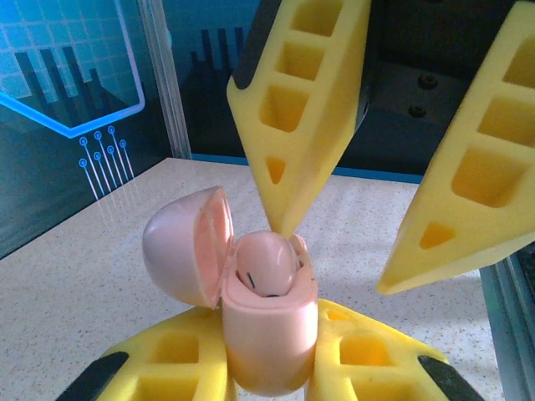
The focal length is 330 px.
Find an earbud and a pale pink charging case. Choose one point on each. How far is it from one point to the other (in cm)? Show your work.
Earbud: at (266, 258), depth: about 6.7 cm
Pale pink charging case: at (270, 333), depth: about 5.9 cm
Difference in the image plane: about 1.2 cm
Depth difference = 6.7 - 5.9 = 0.8 cm
Distance = sqrt(difference in the image plane^2 + depth difference^2) = sqrt(1.2^2 + 0.8^2) = 1.4 cm
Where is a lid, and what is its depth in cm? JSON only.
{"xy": [188, 237], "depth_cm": 6.1}
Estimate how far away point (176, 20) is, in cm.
74.4
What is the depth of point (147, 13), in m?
0.731
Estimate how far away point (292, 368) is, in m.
0.062
